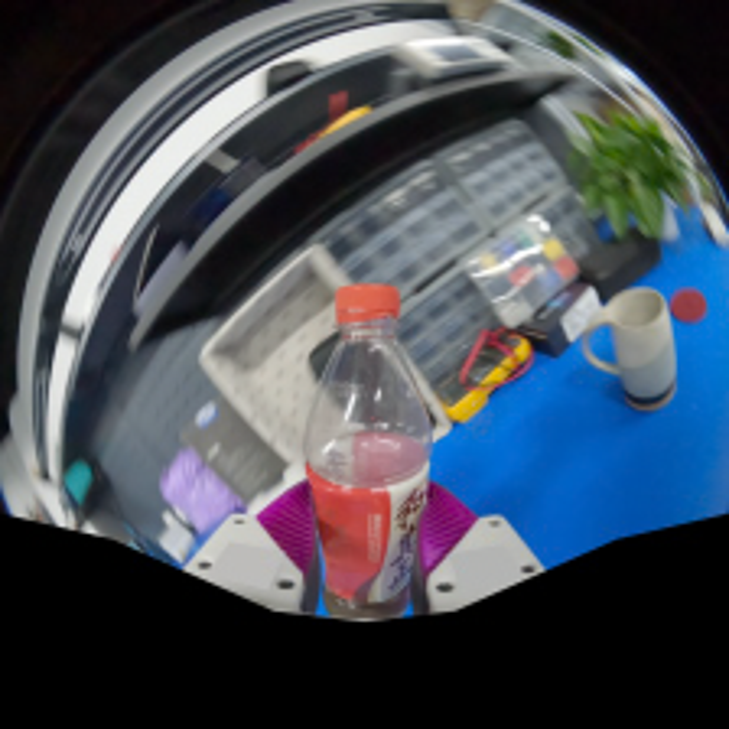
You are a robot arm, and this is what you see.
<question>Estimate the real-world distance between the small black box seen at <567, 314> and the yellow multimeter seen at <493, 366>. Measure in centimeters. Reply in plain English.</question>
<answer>They're about 15cm apart.</answer>
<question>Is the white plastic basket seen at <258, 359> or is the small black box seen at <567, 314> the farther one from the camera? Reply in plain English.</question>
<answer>the white plastic basket</answer>
